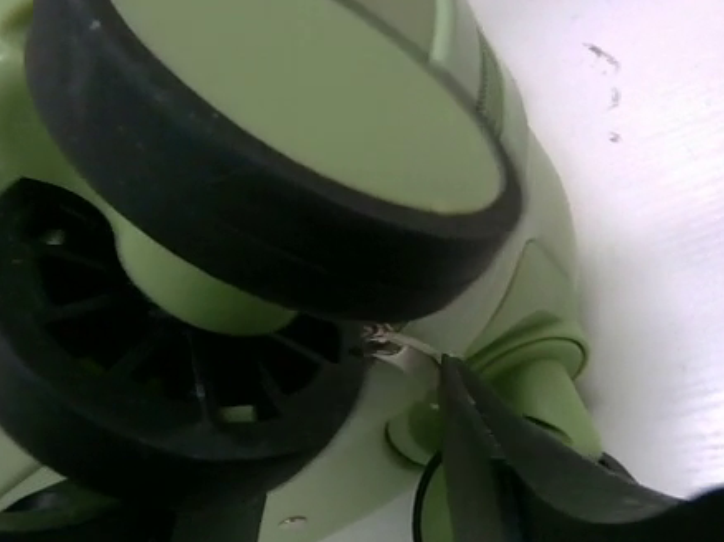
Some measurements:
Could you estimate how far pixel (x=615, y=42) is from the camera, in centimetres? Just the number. 31.3
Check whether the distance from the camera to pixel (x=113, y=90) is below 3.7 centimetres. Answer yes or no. no
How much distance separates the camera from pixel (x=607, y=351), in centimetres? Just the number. 23.8
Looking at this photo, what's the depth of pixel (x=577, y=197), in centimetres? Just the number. 28.0
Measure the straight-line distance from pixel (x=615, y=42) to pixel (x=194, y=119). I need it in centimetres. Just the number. 30.2
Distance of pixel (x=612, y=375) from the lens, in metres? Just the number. 0.232
